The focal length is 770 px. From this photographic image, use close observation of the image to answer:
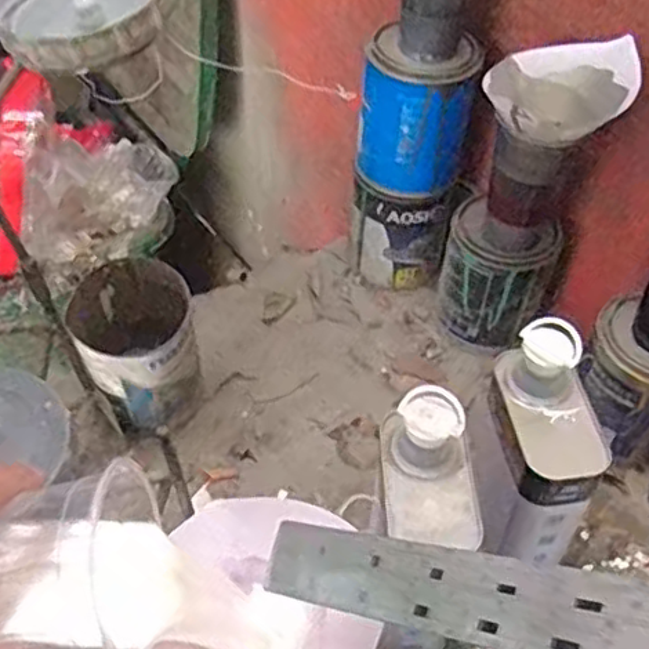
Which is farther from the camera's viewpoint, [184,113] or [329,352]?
[184,113]

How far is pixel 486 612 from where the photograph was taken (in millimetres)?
263

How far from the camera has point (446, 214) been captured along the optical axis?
2.673ft

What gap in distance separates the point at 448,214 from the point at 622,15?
0.253m

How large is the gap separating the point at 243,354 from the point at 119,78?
2.082 ft

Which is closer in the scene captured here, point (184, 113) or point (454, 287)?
point (454, 287)

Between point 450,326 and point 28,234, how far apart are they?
0.652 m

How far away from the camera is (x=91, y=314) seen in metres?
0.666

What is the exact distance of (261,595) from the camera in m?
0.417

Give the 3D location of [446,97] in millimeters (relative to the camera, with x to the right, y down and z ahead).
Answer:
(113, -208, 725)

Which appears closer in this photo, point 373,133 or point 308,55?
point 373,133

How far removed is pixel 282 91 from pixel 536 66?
508 millimetres

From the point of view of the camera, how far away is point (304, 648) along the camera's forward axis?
391 millimetres

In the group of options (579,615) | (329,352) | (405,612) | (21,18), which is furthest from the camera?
(329,352)

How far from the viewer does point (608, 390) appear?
0.672 metres

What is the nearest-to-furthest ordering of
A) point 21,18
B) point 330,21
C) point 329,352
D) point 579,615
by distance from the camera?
1. point 579,615
2. point 21,18
3. point 329,352
4. point 330,21

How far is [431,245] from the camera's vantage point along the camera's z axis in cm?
84.4

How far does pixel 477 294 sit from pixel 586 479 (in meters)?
0.285

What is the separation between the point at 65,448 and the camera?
15.71 inches

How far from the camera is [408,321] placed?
0.843m

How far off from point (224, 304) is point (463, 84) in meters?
0.338

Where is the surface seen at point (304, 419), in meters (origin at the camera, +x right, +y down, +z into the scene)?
(-0.019, 0.094, 0.760)

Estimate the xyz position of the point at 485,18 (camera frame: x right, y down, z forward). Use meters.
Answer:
(0.144, -0.271, 0.704)
